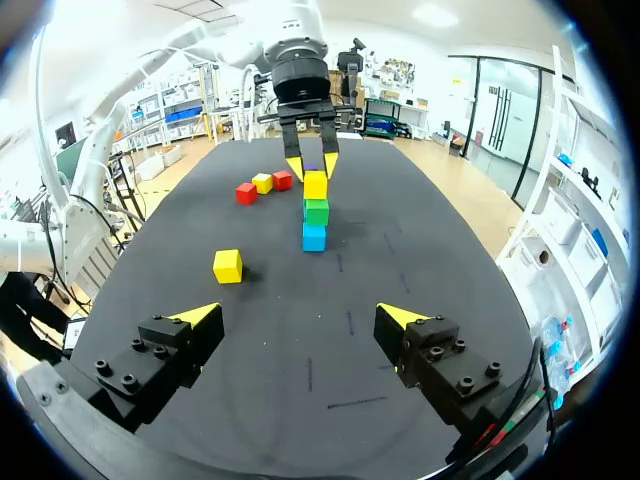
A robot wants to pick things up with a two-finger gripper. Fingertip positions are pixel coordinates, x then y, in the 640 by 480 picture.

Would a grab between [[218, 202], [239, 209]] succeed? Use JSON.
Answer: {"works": false, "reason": "misses"}

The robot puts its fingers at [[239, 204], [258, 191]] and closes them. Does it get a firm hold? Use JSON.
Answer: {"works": true}

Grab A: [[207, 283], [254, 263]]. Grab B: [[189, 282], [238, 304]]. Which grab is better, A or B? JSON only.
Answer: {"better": "A", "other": "misses"}

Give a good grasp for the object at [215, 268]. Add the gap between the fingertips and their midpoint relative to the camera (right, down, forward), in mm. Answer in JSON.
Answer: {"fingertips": [[212, 272], [250, 270]], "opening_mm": 52, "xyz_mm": [-97, 50, 258]}

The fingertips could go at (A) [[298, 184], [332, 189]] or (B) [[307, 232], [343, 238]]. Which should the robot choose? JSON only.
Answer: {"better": "A", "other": "slips"}

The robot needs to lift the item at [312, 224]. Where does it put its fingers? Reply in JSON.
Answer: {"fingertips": [[297, 182], [331, 193]]}

